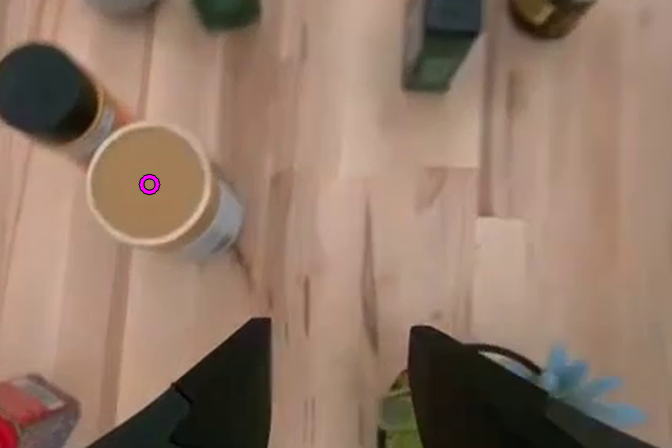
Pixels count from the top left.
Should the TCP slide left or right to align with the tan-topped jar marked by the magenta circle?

Left.

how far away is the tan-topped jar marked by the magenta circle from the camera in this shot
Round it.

25 centimetres.

